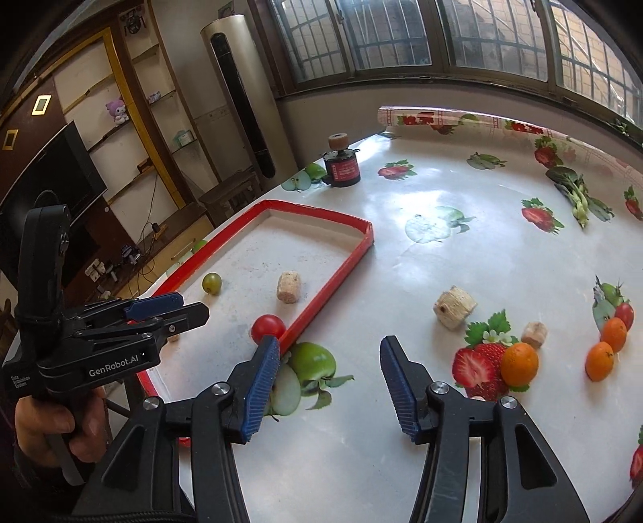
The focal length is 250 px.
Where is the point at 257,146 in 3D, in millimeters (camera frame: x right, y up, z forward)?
(-565, 1045, 1730)

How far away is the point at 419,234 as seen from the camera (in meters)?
0.29

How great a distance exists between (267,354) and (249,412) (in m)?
0.03

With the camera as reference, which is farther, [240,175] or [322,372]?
[240,175]

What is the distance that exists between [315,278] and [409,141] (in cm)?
45.3

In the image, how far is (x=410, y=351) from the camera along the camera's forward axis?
19.6cm

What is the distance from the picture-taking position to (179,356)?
237mm

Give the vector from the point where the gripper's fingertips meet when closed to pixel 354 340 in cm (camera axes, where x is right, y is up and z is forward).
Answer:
(2.2, -2.0, 8.8)

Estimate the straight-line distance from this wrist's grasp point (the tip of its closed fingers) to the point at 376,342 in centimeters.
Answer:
9.3

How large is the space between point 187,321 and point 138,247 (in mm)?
1994

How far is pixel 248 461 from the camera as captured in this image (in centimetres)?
15.7

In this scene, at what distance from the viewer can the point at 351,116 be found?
145.3cm

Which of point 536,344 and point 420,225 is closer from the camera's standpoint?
point 536,344

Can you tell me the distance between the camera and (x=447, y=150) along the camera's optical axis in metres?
0.45

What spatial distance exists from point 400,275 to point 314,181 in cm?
28.2

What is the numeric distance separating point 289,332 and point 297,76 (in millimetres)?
2269

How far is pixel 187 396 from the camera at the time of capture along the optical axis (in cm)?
20.3

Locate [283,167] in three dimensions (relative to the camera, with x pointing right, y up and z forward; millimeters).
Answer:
(-379, 928, 1924)

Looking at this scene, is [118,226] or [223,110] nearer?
[118,226]

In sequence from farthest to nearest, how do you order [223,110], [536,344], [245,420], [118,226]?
1. [223,110]
2. [118,226]
3. [536,344]
4. [245,420]

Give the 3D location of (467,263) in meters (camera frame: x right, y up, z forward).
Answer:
(0.152, 0.015, 0.240)

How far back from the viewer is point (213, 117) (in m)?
1.65

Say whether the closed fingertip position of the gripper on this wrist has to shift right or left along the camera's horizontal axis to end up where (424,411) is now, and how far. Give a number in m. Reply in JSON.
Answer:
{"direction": "right", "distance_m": 0.031}

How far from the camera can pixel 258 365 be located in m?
0.09

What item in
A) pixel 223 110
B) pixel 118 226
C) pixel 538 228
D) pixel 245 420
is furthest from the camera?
pixel 223 110

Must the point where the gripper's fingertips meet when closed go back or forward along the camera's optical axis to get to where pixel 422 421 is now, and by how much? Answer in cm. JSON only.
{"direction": "back", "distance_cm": 6.3}

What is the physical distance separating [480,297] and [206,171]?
7.176ft
